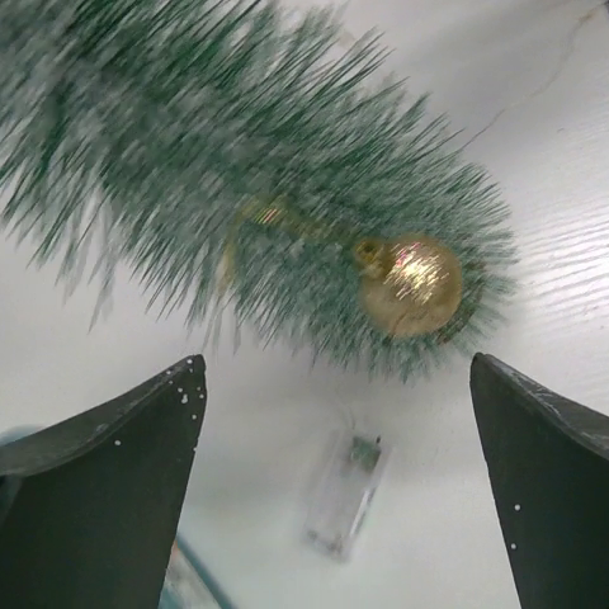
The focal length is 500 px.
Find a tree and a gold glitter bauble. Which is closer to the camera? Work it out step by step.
Tree: pixel (144, 132), depth ≈ 13.4 cm
Gold glitter bauble: pixel (411, 272), depth ≈ 17.2 cm
Depths: 13.4 < 17.2
Closer: tree
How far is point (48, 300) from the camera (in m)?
0.524
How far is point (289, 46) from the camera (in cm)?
15.9
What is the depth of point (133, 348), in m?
0.453
